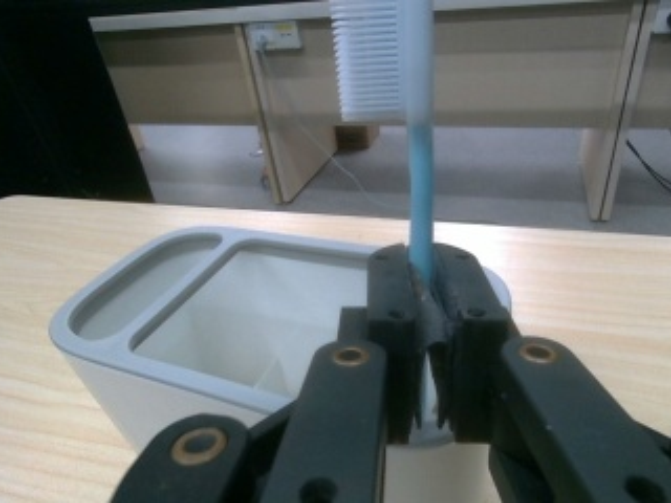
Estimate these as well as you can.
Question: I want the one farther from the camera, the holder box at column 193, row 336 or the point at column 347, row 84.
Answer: the holder box at column 193, row 336

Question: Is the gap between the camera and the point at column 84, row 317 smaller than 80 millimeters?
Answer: no

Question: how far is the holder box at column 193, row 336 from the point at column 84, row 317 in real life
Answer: 37 millimeters

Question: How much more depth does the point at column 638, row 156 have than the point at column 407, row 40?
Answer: 1514 millimeters

